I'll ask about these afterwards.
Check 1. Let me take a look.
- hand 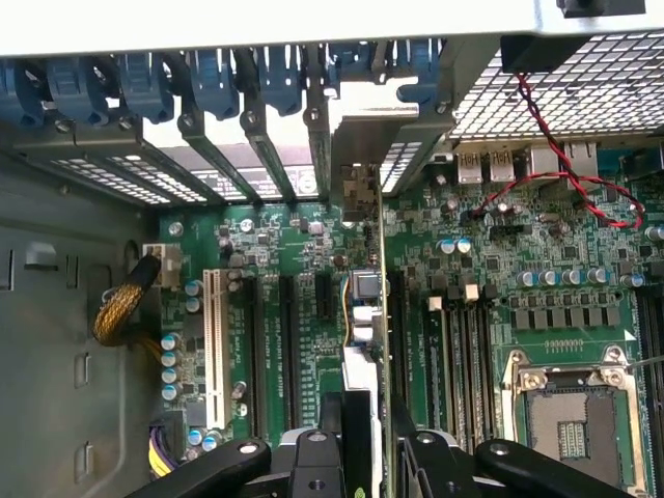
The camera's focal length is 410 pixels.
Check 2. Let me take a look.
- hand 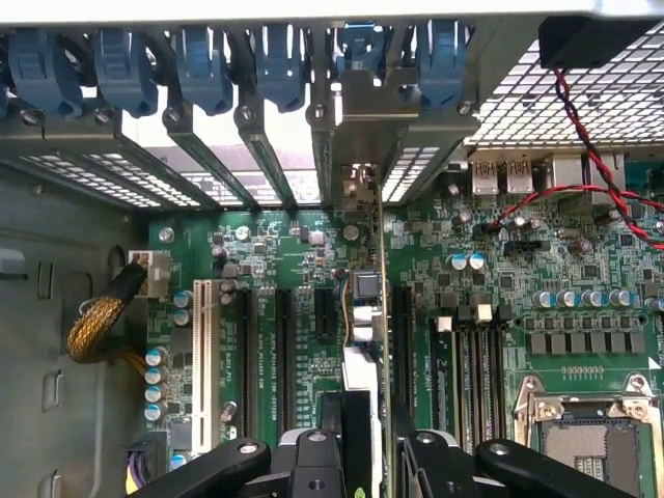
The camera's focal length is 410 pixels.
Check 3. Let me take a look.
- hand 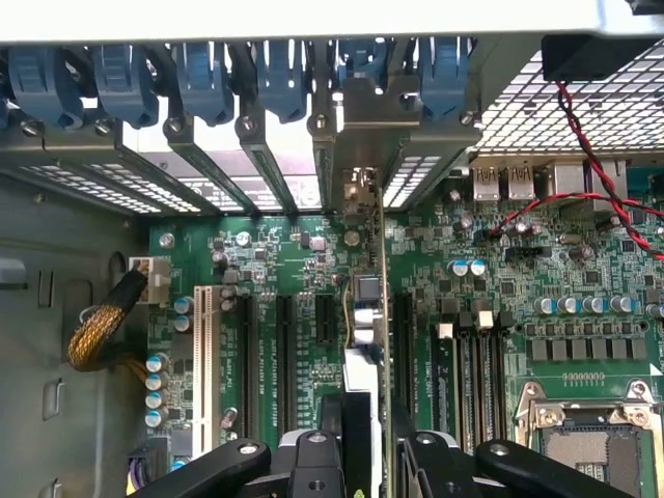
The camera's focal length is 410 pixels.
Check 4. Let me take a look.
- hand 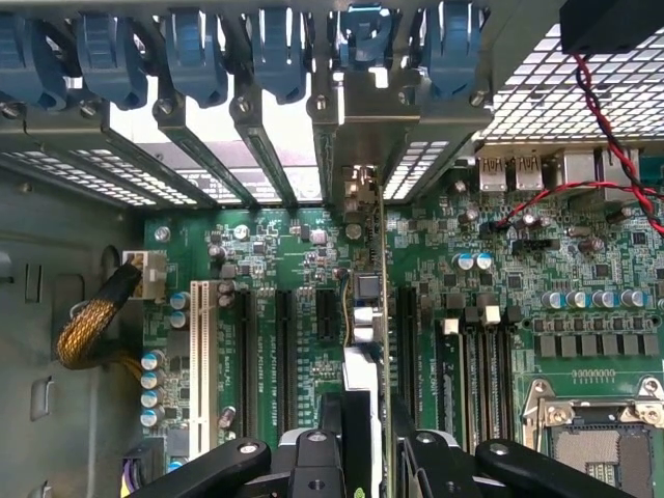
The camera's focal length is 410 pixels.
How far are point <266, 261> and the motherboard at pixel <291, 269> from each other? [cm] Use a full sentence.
A string stretched from point <266, 261> to the motherboard at pixel <291, 269> would measure 1.4 cm.

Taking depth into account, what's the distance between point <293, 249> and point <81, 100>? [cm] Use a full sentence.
Taking depth into account, point <293, 249> and point <81, 100> are 12.4 cm apart.

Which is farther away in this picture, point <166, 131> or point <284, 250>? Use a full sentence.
Looking at point <166, 131> and point <284, 250>, the one further back is point <284, 250>.

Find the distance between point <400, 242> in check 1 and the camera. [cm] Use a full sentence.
From the lens, point <400, 242> in check 1 is about 23.9 cm away.

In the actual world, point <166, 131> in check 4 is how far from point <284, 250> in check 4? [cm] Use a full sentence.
In the real scene, point <166, 131> in check 4 and point <284, 250> in check 4 are separated by 11.1 cm, point to point.

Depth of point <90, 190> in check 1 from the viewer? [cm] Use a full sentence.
Point <90, 190> in check 1 is at a depth of 18.4 cm.

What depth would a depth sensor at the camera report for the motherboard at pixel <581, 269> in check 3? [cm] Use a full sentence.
From where the picture was taken, the motherboard at pixel <581, 269> in check 3 is about 21.9 cm away.

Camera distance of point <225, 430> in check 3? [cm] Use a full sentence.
The range from the camera to point <225, 430> in check 3 is 21.1 cm.

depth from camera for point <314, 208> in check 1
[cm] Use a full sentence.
The estimated depth of point <314, 208> in check 1 from the camera is 24.1 cm.

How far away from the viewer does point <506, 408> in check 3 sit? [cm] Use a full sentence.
Judging by eye, point <506, 408> in check 3 is 21.3 cm from the camera.

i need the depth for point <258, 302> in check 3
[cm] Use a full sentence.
In camera coordinates, point <258, 302> in check 3 has a depth of 21.9 cm.

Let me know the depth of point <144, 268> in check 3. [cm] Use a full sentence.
Point <144, 268> in check 3 is at a depth of 19.7 cm.

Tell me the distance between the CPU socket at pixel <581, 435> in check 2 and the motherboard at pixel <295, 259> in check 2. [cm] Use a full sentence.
The distance of the CPU socket at pixel <581, 435> in check 2 from the motherboard at pixel <295, 259> in check 2 is about 17.5 cm.

